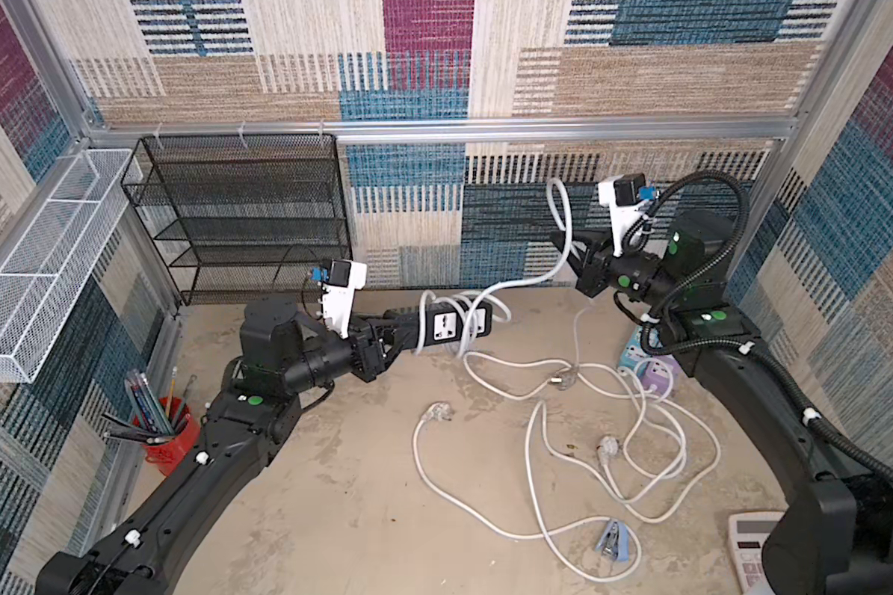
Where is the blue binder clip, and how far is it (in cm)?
(615, 541), 86.5 cm
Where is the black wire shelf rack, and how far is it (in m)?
(209, 199), 1.083 m
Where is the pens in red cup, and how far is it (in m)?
(153, 424), 0.919 m
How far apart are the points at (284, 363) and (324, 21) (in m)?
0.537
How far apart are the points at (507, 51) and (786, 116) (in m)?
0.497
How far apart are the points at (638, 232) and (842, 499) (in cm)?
35.4
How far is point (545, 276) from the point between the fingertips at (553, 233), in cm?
9.3
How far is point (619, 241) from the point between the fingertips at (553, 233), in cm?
11.1
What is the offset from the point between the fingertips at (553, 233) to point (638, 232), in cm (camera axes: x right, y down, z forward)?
8.0, 1.9, -9.7
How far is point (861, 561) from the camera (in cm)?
47.3
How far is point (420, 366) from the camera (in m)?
1.118
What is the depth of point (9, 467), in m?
0.778
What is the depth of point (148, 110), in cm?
93.4
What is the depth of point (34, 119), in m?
0.845
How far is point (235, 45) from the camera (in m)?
0.854
